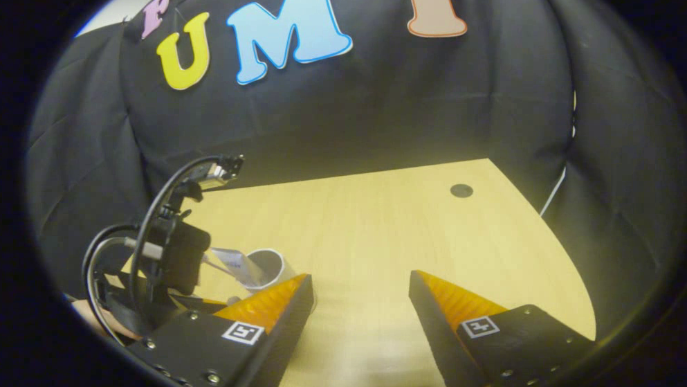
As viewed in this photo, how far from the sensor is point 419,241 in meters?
0.390

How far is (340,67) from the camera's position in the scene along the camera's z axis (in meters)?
0.442

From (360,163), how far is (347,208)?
0.559ft

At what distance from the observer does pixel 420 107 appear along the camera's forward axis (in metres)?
0.484

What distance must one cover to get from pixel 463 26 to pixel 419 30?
0.114 m

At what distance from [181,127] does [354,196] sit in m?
0.695

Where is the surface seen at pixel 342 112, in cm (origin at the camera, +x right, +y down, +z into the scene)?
(-0.4, -23.0, 52.4)

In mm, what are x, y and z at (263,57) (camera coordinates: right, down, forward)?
(-217, -397, 452)

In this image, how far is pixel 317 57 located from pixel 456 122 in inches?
15.54

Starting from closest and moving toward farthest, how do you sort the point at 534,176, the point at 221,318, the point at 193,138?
the point at 221,318, the point at 534,176, the point at 193,138

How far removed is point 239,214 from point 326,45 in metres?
0.558

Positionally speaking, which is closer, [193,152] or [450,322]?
[450,322]

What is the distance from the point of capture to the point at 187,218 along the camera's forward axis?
636mm

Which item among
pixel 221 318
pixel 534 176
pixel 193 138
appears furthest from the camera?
pixel 193 138

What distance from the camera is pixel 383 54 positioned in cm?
40.4

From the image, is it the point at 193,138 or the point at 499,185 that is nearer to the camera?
the point at 499,185

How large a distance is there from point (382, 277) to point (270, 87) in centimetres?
56.9

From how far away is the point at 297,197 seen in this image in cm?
61.6

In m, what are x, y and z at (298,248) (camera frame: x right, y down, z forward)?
(-0.094, 0.131, 0.443)

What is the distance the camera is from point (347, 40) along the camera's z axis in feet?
1.269

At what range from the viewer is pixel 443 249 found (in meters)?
0.358

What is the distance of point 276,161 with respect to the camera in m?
0.658

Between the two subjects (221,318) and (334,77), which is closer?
(221,318)
